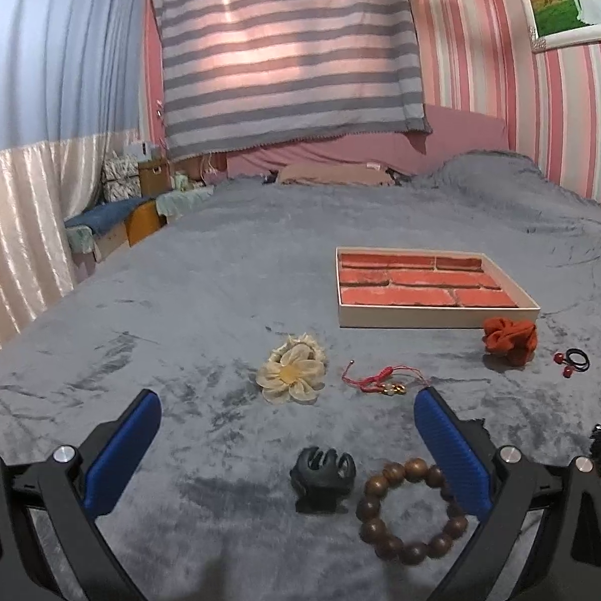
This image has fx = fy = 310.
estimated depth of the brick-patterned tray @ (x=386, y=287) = 52cm.
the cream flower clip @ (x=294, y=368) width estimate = 7cm.
